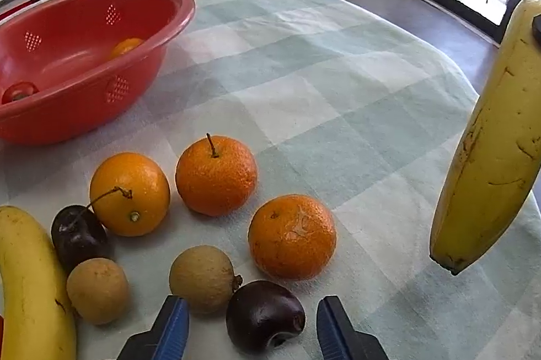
Q1. Viewing this photo on a small screen that starts at the top and scrolls down, which of the thin stalk at pixel 108,194 or the dark purple round plum comes into view first?
A. the thin stalk
B. the dark purple round plum
A1. A. the thin stalk

Q2. If the robot grabbed at the view's centre and missed the thin stalk at pixel 108,194, on which side of the thin stalk at pixel 108,194 did that attempt land, right or left?
A. left
B. right
A2. B. right

Q3. If you cut out the thin stalk at pixel 108,194 and the dark purple round plum and pasted them in a row keeping their left-to-right order, which would be leftmost, the dark purple round plum or the thin stalk at pixel 108,194?
A. the thin stalk
B. the dark purple round plum
A3. A. the thin stalk

